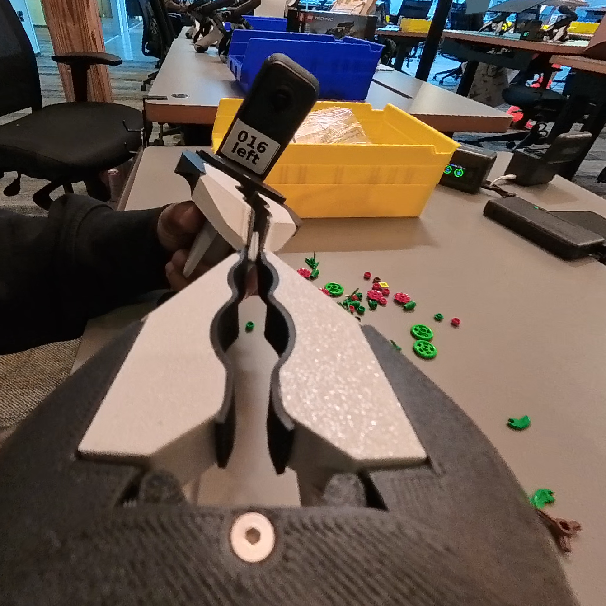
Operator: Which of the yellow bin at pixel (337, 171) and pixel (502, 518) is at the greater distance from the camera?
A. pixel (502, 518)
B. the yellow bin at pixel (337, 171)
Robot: B
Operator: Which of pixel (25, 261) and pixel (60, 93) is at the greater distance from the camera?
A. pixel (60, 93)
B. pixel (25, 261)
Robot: A
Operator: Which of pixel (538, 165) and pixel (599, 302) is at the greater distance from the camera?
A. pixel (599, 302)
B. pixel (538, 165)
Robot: B
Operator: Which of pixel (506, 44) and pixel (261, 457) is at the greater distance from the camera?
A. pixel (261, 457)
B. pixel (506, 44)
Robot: B
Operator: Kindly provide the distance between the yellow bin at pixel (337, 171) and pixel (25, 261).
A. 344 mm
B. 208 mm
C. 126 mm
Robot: A
